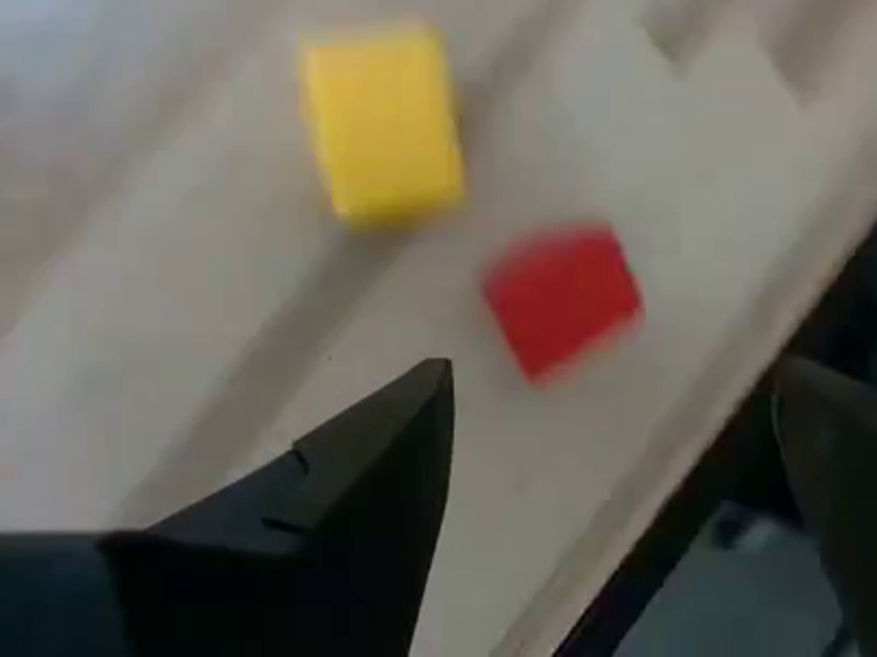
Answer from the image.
(1) After rotating the image 180 degrees, does the yellow block @ <380, 121> appear to the left of the red block @ <563, 300>?
Solution: no
(2) Split the photo with one vertical cut so the red block @ <563, 300> and the yellow block @ <380, 121> land in different parts: is the red block @ <563, 300> in the right or left part?
Solution: right
